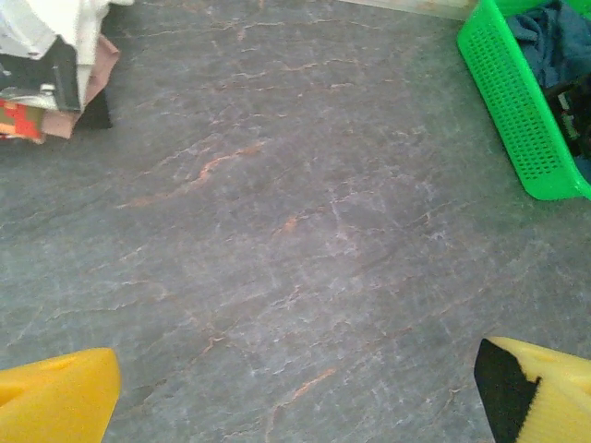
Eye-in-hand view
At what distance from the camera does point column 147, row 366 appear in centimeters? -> 34.1 centimeters
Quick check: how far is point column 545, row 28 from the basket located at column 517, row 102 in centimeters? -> 21.2 centimeters
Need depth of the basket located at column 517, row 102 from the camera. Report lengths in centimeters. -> 50.3 centimeters
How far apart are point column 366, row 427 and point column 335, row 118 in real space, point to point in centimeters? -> 37.1 centimeters
